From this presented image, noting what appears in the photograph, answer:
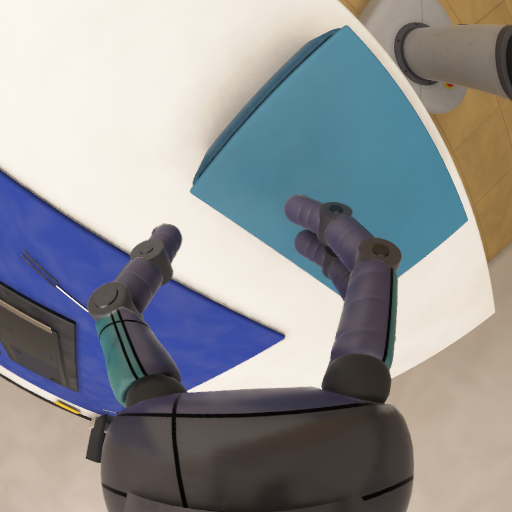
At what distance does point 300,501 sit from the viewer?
1.9 cm

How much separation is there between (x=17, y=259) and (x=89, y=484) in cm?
238.8

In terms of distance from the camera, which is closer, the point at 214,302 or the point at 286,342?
the point at 214,302

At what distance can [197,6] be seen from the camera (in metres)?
0.104

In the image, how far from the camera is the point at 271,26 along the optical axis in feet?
0.383

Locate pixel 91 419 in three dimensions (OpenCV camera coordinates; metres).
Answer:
(-0.708, 0.704, 0.784)

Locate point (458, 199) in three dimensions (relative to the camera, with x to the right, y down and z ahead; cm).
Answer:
(13.6, -3.8, 13.2)

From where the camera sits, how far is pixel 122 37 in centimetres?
11.1

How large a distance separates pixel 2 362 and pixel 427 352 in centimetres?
116.1

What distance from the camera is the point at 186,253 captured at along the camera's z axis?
0.233 m

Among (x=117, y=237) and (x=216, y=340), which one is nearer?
(x=117, y=237)

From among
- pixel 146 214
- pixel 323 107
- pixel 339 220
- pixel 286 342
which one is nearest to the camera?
pixel 339 220

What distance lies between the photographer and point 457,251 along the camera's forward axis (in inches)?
9.56

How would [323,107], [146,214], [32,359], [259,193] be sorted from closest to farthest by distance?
[323,107], [259,193], [146,214], [32,359]

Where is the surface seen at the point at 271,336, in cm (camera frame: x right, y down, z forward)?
(2.0, 10.1, 31.2)

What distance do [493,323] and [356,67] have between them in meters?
1.883

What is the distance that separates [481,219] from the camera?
3.536 ft

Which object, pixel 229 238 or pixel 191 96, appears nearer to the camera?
pixel 191 96

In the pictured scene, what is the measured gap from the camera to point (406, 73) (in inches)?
18.54

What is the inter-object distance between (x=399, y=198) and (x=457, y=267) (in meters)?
0.223

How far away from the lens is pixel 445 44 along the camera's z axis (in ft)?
0.928

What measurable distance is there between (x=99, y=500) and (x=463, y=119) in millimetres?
3449

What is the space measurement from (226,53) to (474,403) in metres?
1.888
